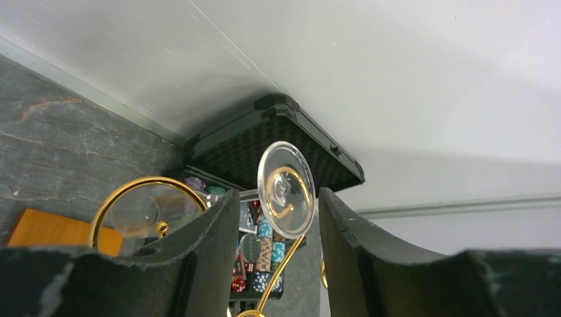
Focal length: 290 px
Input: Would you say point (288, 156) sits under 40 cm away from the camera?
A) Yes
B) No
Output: A) Yes
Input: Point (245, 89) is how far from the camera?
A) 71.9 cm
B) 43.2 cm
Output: B) 43.2 cm
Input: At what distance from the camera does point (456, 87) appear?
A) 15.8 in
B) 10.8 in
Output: A) 15.8 in
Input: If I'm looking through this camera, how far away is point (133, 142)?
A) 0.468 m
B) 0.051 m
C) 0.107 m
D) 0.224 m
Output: A) 0.468 m
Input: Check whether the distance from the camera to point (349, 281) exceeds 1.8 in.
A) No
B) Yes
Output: B) Yes
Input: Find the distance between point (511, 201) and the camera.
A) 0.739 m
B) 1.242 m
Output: A) 0.739 m
